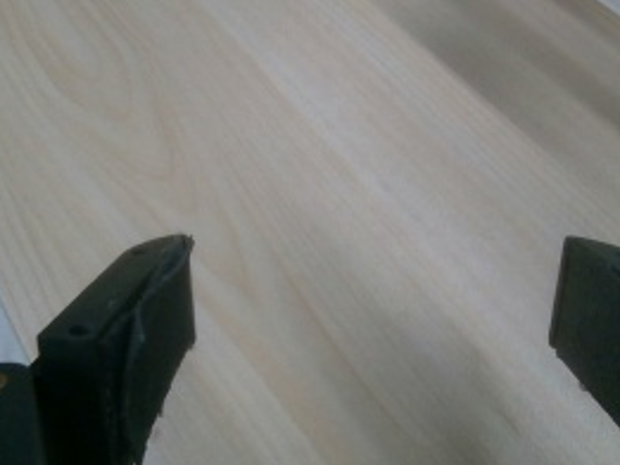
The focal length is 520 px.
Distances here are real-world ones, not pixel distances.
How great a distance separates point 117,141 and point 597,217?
0.152 m

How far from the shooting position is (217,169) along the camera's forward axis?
0.540ft

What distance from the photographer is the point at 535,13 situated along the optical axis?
0.571ft

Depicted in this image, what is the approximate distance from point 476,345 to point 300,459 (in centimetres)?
5.4

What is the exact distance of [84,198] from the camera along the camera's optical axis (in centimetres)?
16.7

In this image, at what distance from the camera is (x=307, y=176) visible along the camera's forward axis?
0.524 ft

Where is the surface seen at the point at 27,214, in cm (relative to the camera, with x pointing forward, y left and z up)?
(16.7, 9.1, 0.6)

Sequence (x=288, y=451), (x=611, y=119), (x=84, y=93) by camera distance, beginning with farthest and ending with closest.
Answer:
(x=84, y=93), (x=611, y=119), (x=288, y=451)

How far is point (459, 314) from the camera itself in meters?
0.139

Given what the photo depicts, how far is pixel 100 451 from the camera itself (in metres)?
0.069

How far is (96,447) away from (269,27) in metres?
0.155

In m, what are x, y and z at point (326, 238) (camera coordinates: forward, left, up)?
(0.152, -0.005, -0.002)

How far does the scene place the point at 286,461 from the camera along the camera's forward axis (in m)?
0.130

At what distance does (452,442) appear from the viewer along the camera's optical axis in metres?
0.127

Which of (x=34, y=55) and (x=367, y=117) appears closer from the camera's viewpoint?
(x=367, y=117)

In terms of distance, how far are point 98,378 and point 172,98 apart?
0.427ft

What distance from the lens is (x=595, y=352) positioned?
8.6cm

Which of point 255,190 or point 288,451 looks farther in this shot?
point 255,190

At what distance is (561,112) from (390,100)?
0.175 ft

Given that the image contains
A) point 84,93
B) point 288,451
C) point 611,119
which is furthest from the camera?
point 84,93

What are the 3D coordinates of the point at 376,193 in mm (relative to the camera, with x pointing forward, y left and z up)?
(155, -20, 12)

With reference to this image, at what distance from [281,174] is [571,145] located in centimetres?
8.9

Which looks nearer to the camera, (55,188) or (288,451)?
(288,451)
